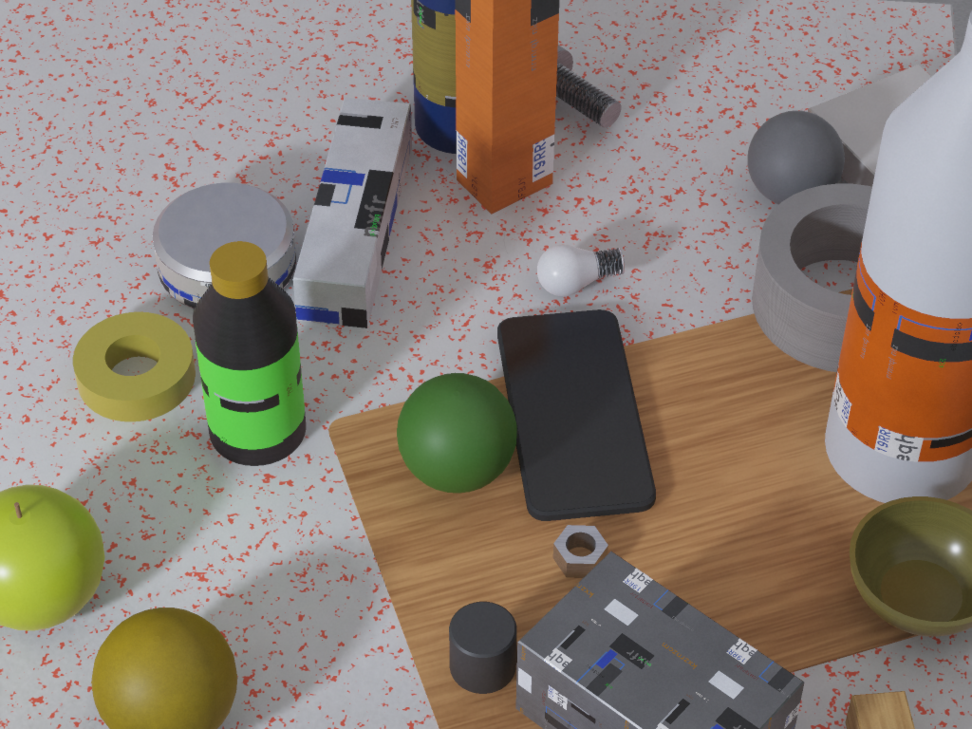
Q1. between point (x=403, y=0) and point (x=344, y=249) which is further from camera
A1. Point (x=403, y=0).

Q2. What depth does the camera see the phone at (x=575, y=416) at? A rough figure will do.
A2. 123 cm.

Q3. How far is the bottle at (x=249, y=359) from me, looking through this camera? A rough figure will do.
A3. 115 cm.

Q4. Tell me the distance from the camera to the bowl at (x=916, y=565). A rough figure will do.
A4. 117 cm.

